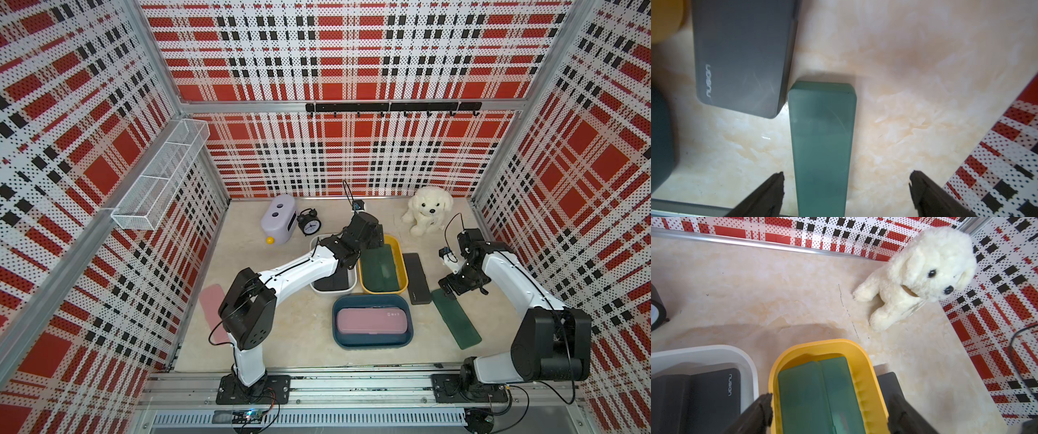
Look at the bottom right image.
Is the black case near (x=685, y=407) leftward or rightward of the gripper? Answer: left
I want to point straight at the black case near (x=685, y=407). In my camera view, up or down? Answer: down
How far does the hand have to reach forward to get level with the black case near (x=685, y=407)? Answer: roughly 5.5 centimeters
